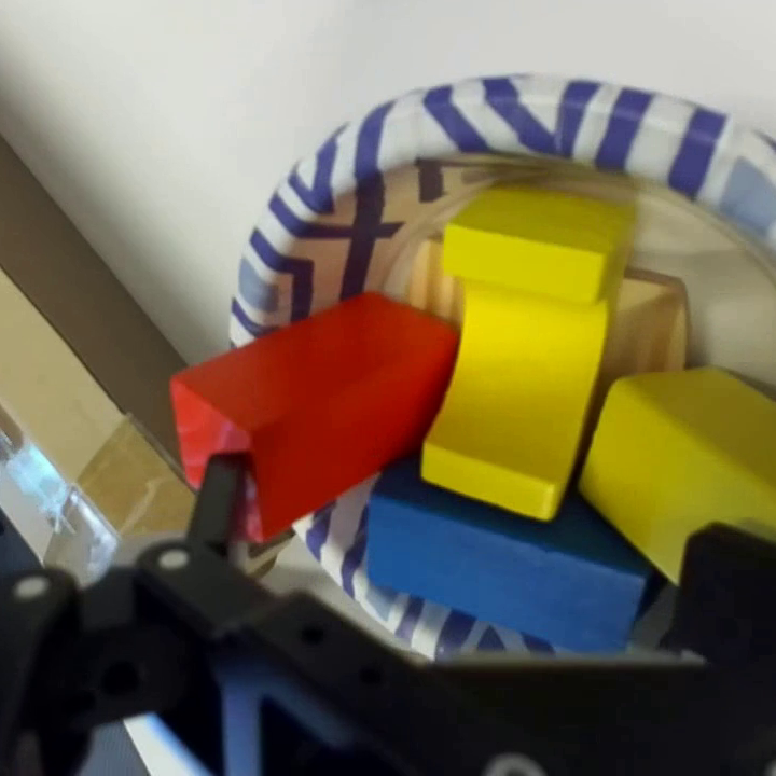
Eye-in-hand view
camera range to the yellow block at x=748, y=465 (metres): 0.14
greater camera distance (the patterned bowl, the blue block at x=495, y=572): blue block
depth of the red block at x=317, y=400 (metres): 0.16
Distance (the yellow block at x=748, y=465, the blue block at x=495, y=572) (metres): 0.06
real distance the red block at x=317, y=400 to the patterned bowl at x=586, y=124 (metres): 0.07
